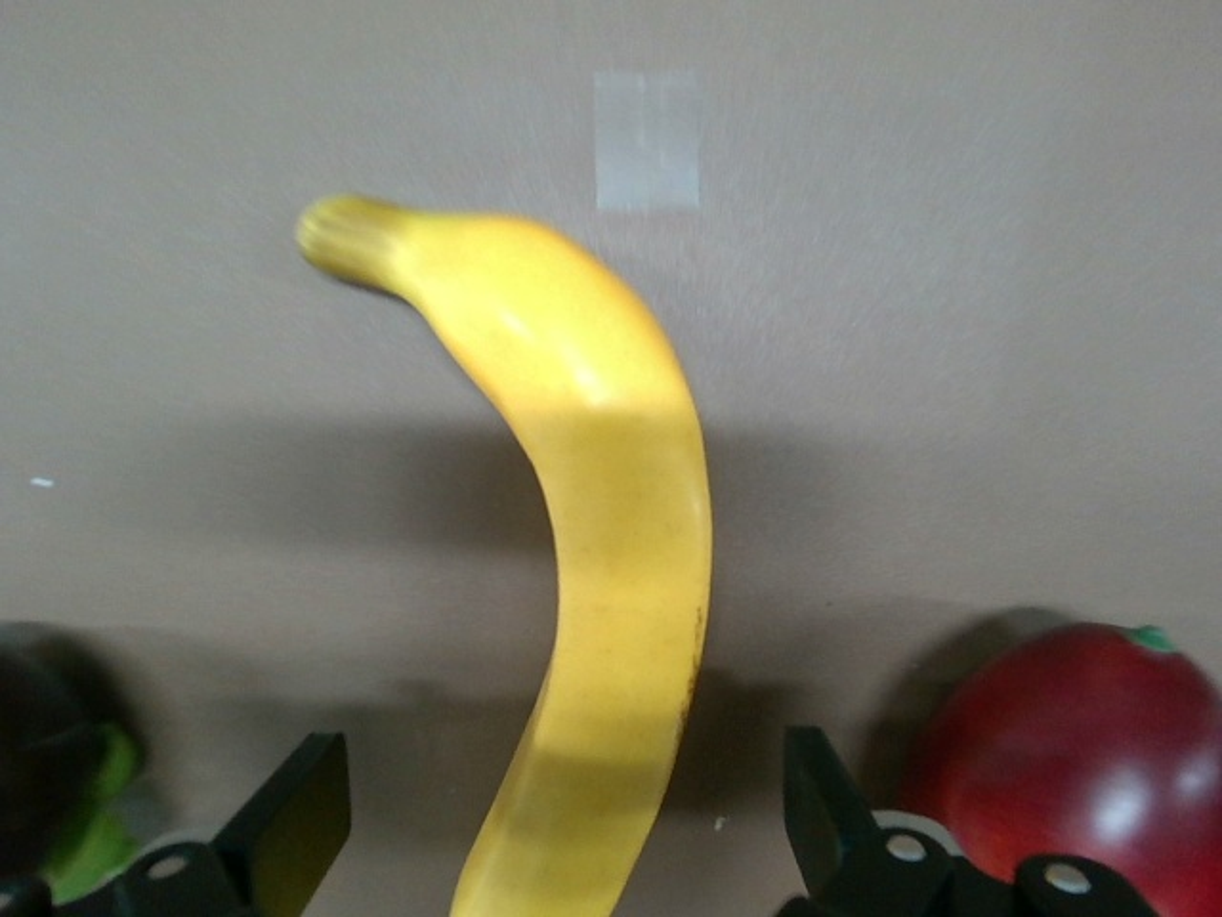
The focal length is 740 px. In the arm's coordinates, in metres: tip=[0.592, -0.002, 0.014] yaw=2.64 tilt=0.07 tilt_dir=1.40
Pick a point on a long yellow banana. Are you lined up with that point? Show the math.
Long yellow banana: at (548, 333)
Going straight down, the gripper lands at: (570, 746)
Offset right in the picture ≈ 0.000 m
Offset up in the picture ≈ 0.090 m
Picture right, in the arm's axes = (cos(yaw), sin(yaw)) = (cos(2.64), sin(2.64)) = (-0.877, 0.481)
Picture up, in the arm's axes = (-sin(yaw), cos(yaw)) = (-0.481, -0.877)
Move = offset right · picture right + offset up · picture up = 0.000 · (-0.877, 0.481) + 0.090 · (-0.481, -0.877) = (-0.043, -0.079) m
Goal = tip + move = (0.592, -0.002) + (-0.043, -0.079) = (0.549, -0.081) m
Distance to move = √((-0.043)² + (-0.079)²) = 0.090 m
Lined up (within 0.02 m)? 0.090 ≥ 0.02, so no
